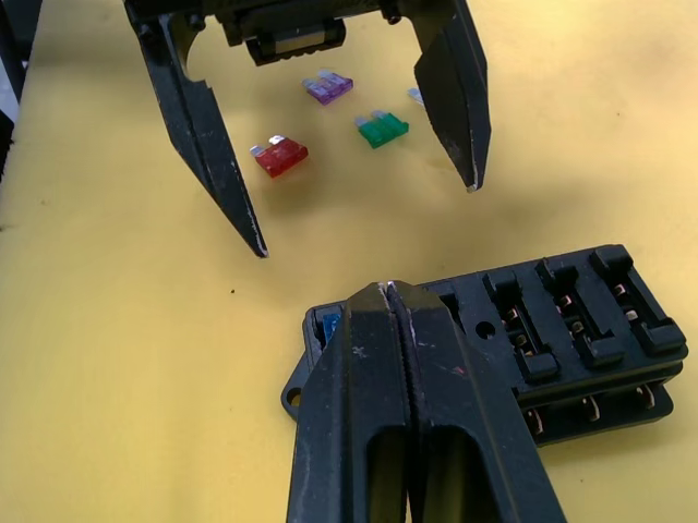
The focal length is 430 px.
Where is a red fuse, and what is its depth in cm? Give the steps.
Location: (285, 153)
Opposite edges: (260, 165), (295, 142)
Apparent size = √((295 - 260)² + (165 - 142)²) = 42 px
Real size ≈ 1.8 cm
Distance = focal length · real size / apparent size = 430 · 1.8 / 42 = 18.4 cm
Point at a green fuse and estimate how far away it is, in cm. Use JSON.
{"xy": [384, 128], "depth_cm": 18.4}
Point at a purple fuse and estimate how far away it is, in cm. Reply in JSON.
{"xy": [325, 87], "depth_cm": 19.7}
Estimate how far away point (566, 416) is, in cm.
11.7
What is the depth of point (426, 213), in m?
0.16
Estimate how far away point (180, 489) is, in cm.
11.5
